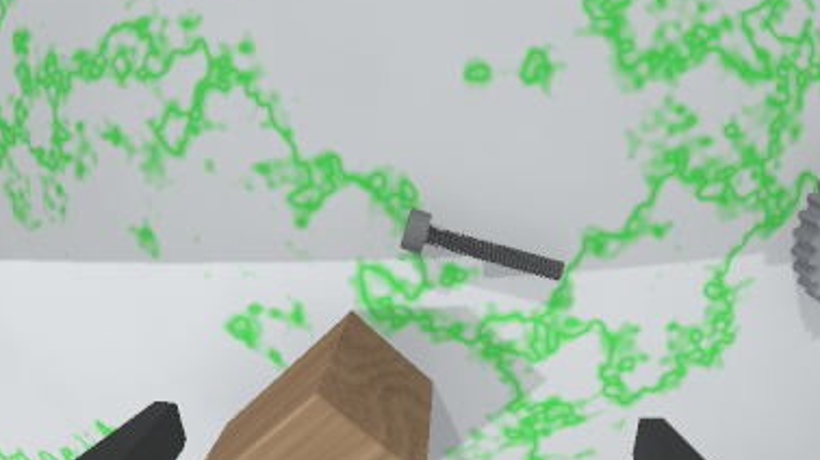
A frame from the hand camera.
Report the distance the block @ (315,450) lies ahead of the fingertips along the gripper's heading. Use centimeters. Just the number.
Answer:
3.0
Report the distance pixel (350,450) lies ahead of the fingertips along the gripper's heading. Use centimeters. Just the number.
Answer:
3.0
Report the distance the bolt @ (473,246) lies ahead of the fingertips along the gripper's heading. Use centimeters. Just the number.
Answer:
6.8
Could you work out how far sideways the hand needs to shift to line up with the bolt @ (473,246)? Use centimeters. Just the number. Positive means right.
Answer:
1.3
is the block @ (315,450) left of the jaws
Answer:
yep
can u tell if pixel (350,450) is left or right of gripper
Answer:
left
